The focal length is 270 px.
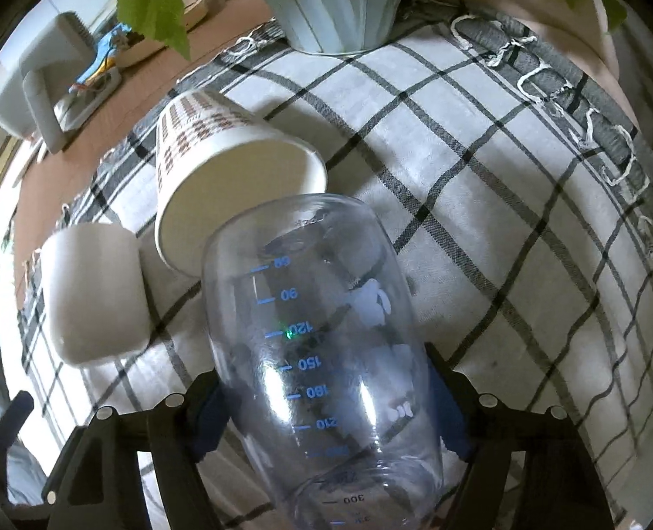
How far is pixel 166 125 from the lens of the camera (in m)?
0.098

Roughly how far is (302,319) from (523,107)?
8.85 inches

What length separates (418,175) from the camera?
13.5 centimetres

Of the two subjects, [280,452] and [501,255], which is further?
[501,255]

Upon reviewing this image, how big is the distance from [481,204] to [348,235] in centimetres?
9.1

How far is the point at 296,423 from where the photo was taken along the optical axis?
0.226 feet

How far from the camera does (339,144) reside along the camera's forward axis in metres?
0.145

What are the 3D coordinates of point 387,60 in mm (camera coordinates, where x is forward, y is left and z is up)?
(162, -47, 162)

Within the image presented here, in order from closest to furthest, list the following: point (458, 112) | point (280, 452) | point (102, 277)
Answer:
1. point (280, 452)
2. point (102, 277)
3. point (458, 112)

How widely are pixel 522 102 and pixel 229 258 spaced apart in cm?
23.7

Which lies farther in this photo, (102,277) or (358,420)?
(102,277)

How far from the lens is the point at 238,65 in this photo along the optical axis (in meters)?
0.179

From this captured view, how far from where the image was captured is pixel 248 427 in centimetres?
7.5

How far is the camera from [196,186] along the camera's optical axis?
0.074 metres

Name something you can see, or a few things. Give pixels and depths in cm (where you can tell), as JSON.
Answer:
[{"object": "white cup", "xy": [94, 290]}, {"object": "pale green flower pot", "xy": [339, 11]}, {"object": "patterned paper cup", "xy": [222, 172], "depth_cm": 7.7}, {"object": "clear plastic bottle", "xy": [322, 368]}]

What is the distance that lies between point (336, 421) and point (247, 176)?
8.3 cm

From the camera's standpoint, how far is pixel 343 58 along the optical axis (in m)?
0.167

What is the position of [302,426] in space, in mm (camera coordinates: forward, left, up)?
(68, 7, -47)
